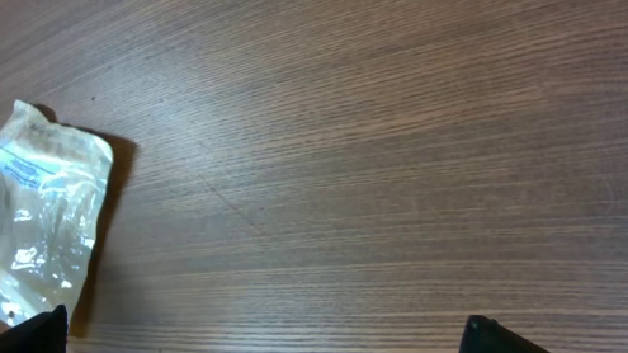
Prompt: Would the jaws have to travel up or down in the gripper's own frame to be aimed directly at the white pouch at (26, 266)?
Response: Down

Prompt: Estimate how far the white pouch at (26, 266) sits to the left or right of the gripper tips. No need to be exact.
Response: 9 in to the left

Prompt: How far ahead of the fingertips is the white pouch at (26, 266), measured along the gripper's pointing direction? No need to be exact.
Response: Approx. 10 in

